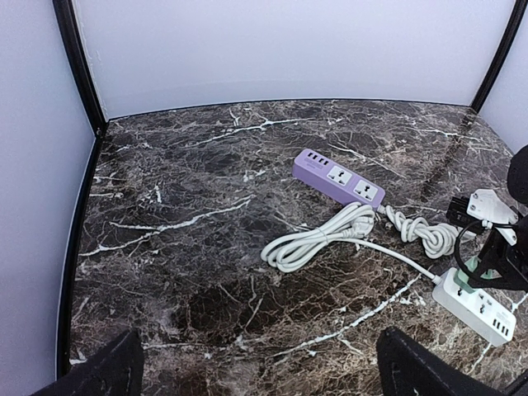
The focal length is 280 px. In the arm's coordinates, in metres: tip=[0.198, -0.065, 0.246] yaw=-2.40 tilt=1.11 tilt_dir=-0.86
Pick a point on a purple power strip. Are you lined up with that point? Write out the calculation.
Purple power strip: at (318, 171)
Spot straight below the gripper: (249, 381)
Gap right in the picture ≈ 0.107 m
Gap up in the picture ≈ 0.306 m
Picture right, in the arm's axes = (cos(yaw), sin(yaw)) = (cos(-2.40), sin(-2.40)) = (-0.737, -0.675)
Picture up, in the arm's axes = (-sin(yaw), cos(yaw)) = (0.675, -0.737)
Move = gap right × picture right + gap up × picture up = 0.107 × (-0.737, -0.675) + 0.306 × (0.675, -0.737) = (0.128, -0.298) m
Target = tip + move = (0.198, -0.065) + (0.128, -0.298) = (0.326, -0.363) m
Length of the move = √(0.128² + (-0.298)²) = 0.324 m
Lined up (within 0.02 m)? 0.324 ≥ 0.02, so no
